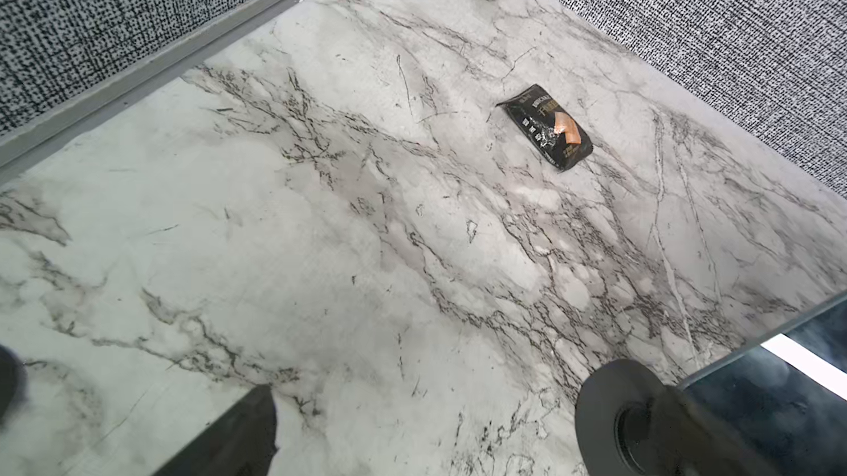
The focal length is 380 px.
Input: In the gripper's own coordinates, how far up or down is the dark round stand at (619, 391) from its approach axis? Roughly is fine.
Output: Down 125 millimetres.
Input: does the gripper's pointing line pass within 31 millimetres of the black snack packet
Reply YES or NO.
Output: NO.
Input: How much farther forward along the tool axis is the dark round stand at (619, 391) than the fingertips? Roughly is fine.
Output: Approximately 95 millimetres.
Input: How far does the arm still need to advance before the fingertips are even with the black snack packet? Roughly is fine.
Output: Approximately 241 millimetres.
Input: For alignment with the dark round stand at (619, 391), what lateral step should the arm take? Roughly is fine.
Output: Right 99 millimetres.
